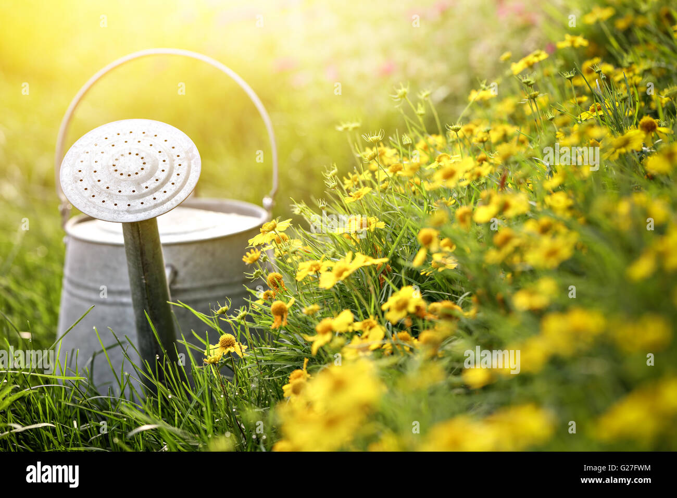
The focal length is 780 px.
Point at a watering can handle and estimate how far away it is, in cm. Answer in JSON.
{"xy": [155, 52], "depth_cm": 80.9}
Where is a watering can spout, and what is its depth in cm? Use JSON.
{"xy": [149, 291], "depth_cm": 71.6}
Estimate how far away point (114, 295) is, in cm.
81.7
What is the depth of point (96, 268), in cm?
81.8
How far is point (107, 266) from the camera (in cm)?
81.4
